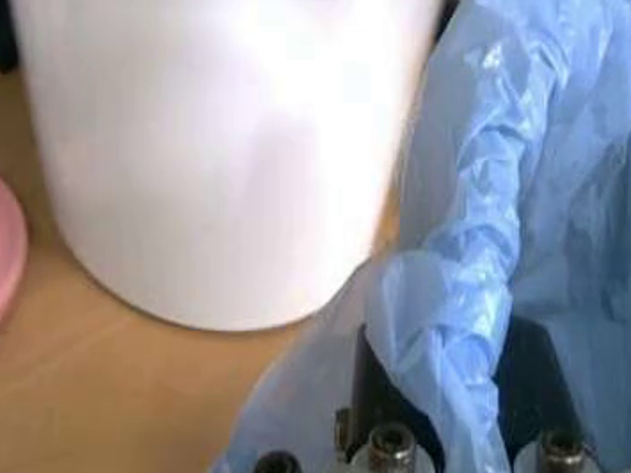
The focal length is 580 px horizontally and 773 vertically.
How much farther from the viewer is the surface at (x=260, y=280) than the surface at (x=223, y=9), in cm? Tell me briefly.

12.2 centimetres, approximately.

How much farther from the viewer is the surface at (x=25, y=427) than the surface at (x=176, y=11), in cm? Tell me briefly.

6.8 centimetres, approximately.

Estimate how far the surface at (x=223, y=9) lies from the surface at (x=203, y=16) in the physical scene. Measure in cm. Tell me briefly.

About 1.3 centimetres.

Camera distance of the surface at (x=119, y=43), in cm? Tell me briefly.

The depth is 40.1 centimetres.

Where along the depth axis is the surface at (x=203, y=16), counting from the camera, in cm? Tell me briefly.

37.5 centimetres.

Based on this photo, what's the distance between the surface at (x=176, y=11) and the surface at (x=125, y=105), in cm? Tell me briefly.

About 7.5 centimetres.

